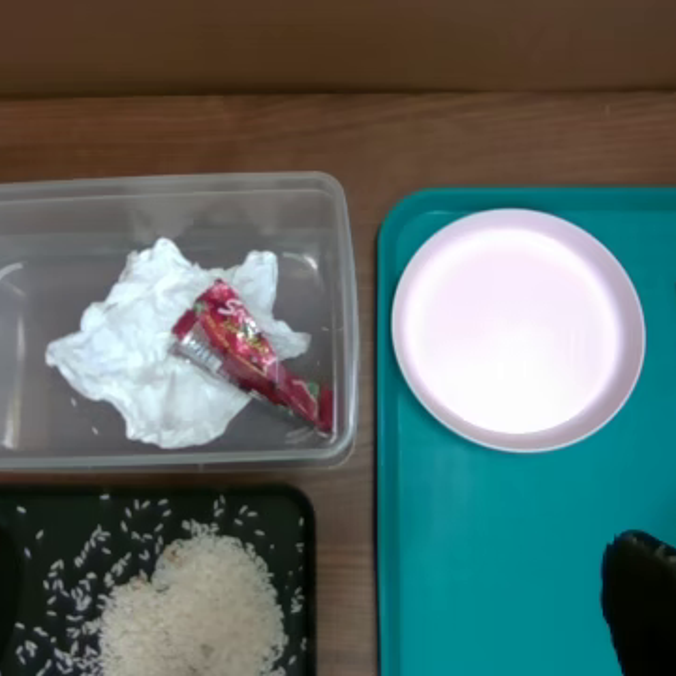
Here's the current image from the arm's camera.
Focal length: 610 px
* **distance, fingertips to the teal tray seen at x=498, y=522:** 387 millimeters
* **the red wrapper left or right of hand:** Left
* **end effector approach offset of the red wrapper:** 311 millimeters
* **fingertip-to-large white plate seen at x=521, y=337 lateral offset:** Right by 158 millimeters
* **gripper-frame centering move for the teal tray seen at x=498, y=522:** Right by 133 millimeters and down by 243 millimeters
